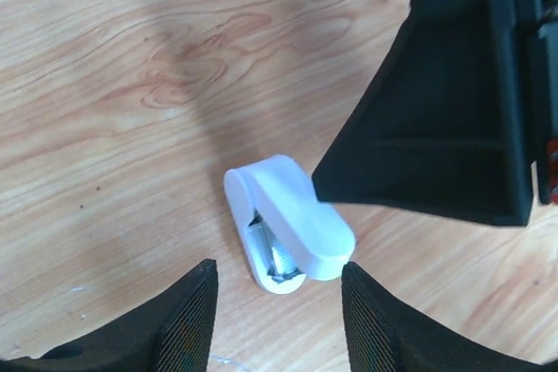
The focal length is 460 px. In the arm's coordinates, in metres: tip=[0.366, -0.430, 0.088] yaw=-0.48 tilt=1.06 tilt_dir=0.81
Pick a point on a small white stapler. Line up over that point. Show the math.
Small white stapler: at (298, 238)
Going straight down, the gripper lands at: (209, 270)
Error right in the picture ~ 0.020 m
Error up in the picture ~ 0.013 m
Picture right, in the arm's axes = (cos(yaw), sin(yaw)) = (cos(-0.48), sin(-0.48)) = (0.887, -0.462)
Picture up, in the arm's axes = (-sin(yaw), cos(yaw)) = (0.462, 0.887)
Move = error right * picture right + error up * picture up = 0.020 * (0.887, -0.462) + 0.013 * (0.462, 0.887) = (0.024, 0.002) m
Target = tip + move = (0.366, -0.430) + (0.024, 0.002) = (0.390, -0.428) m
Length of the move = sqrt(0.024**2 + 0.002**2) = 0.024 m
Lined up before the move (within 0.02 m)? 0.024 >= 0.02, so no
